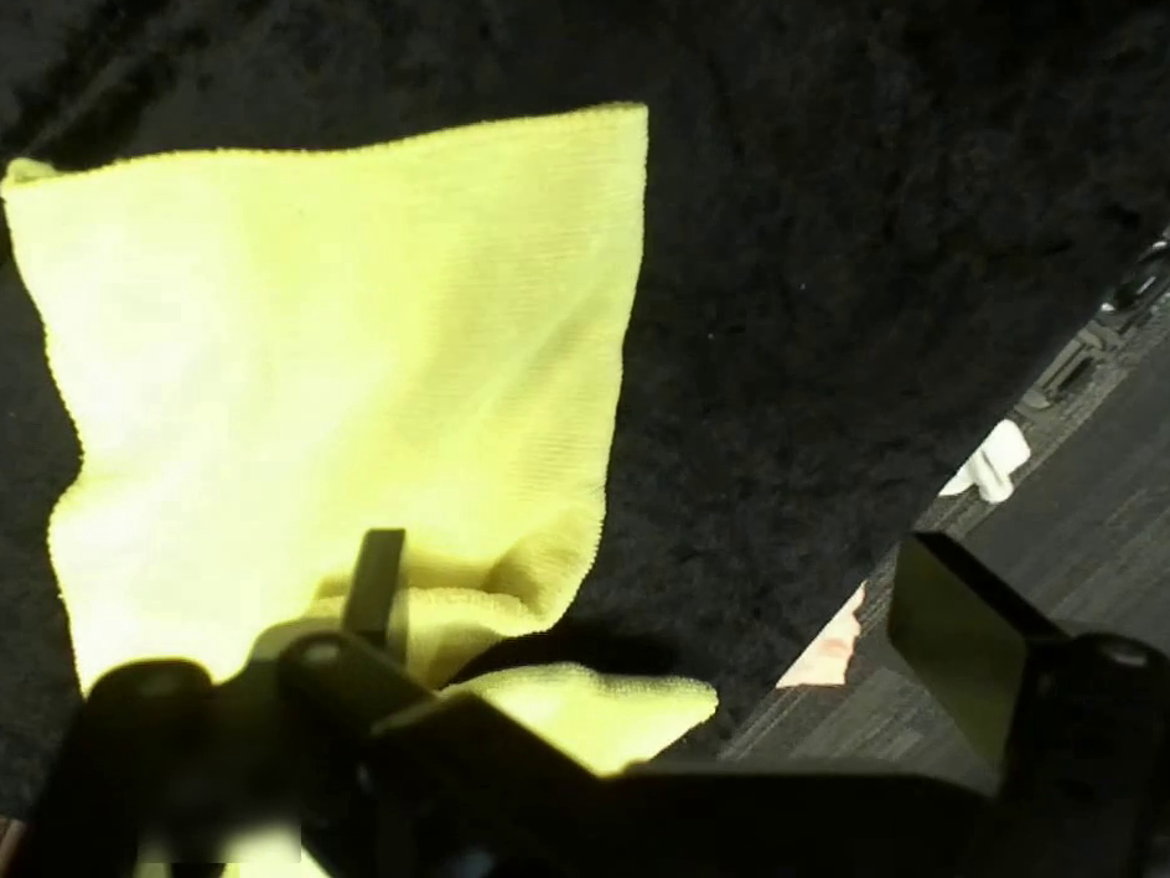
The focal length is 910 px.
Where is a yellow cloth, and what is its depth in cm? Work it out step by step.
Position in the image: (331, 359)
Opposite edges: (78, 437), (618, 386)
Size in the image = √((618 − 78)² + (437 − 386)²) = 542 px
Physical size ≈ 13.9 cm
Distance = focal length × physical size ÷ size in the image = 910 × 13.9 ÷ 542 = 23.3 cm
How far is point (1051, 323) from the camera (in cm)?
23.5
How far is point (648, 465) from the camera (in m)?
0.25
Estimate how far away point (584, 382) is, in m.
0.23
